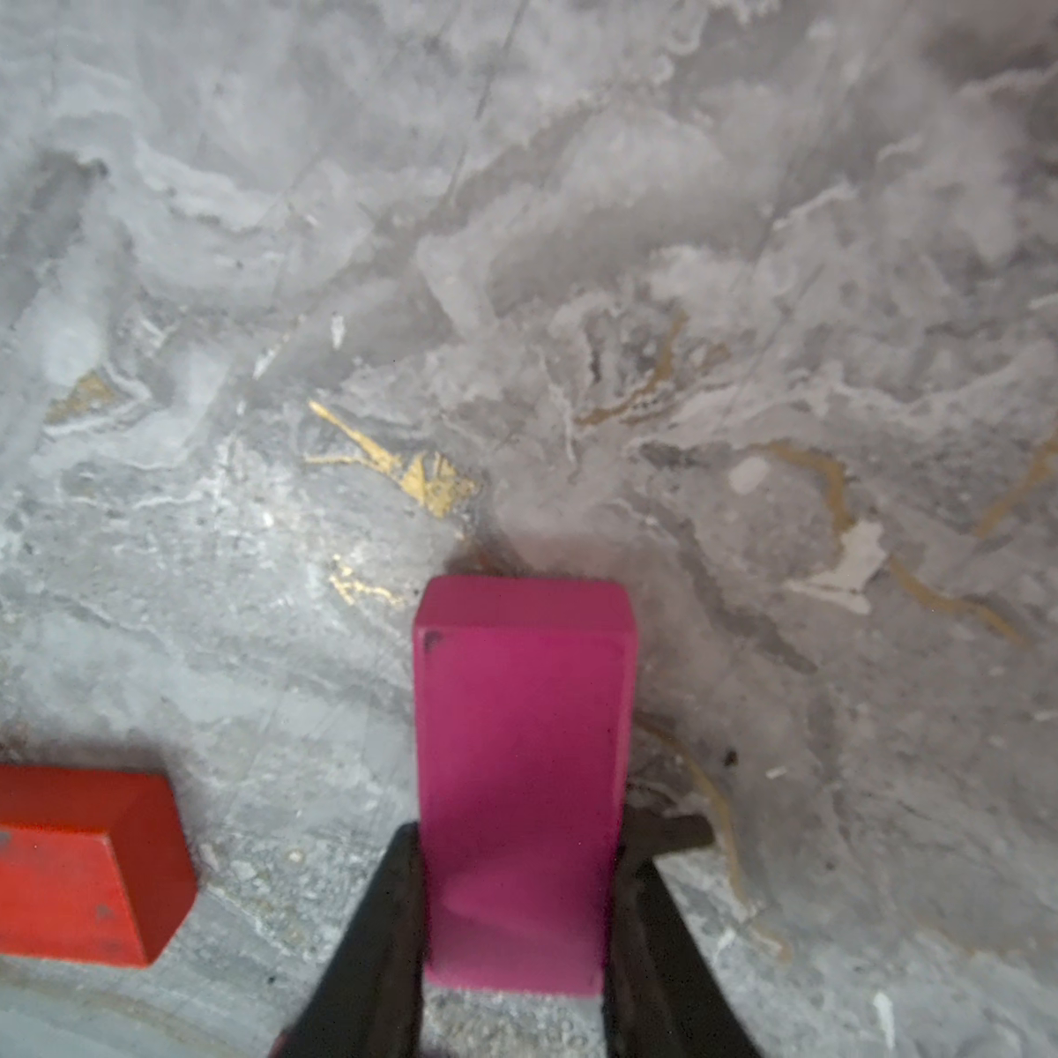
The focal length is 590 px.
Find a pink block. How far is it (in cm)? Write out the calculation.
Pixel: (525, 648)
Edge pixels: (419, 782), (623, 789)
Span in pixels = √((623 - 419)² + (789 - 782)²) = 204 px
Real span ≈ 2.7 cm
Distance = focal length × real span / span in pixels = 590 × 2.7 / 204 = 7.8 cm
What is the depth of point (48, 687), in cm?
10.5
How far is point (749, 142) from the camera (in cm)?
6.8
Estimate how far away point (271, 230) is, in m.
0.077
